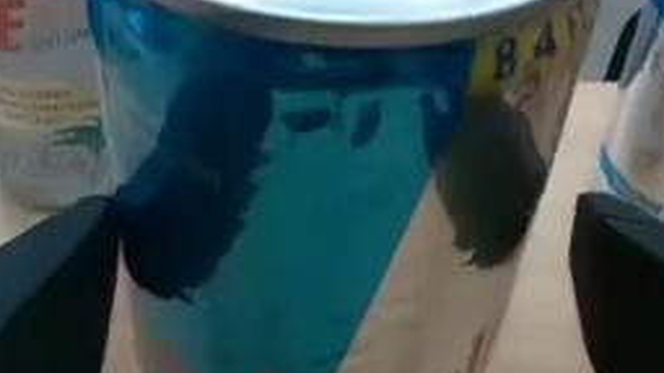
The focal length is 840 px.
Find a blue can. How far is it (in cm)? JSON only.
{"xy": [338, 154], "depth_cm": 7.6}
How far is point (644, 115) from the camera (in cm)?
20.6
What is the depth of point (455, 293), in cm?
9.1
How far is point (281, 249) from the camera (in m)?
0.08
